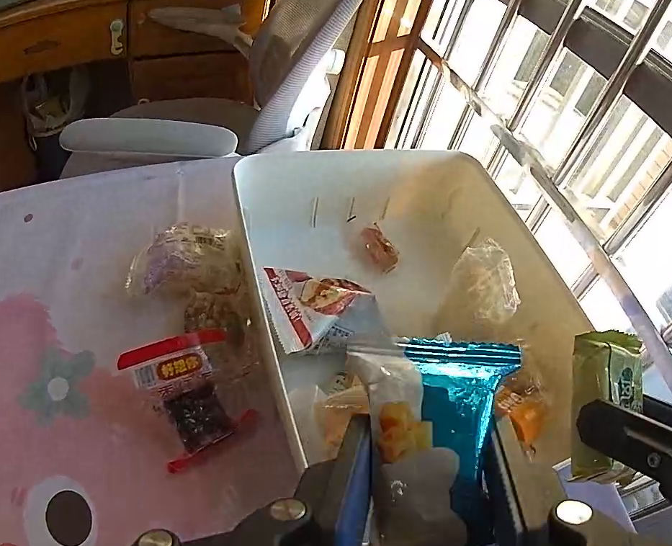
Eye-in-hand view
Operator: Is the separation between the green packet at <606, 391> and the camera under 300 mm? Reply YES or NO.
Robot: YES
Operator: In terms of distance from the camera, does the red-labelled dark snack pack at <185, 391> exceed the blue foil snack packet at <451, 441>? Reply YES or NO.
Robot: YES
Operator: How far apart, point to point, are the blue foil snack packet at <451, 441> and the red-labelled dark snack pack at <185, 391>?
Robot: 234 mm
Operator: Can you tell if point <227, 104> is closer to the camera than the white bin at <303, 220>? Reply YES or NO.
Robot: NO
Operator: Please identify which of point <199, 490> and point <225, 199> is nearest the camera.
Robot: point <199, 490>
Operator: How far does point <378, 278> lie from the point of view of this shot?
Robot: 421 mm
Operator: Is it the case that point <242, 346> is closer to the camera than point <217, 178>? Reply YES or NO.
Robot: YES
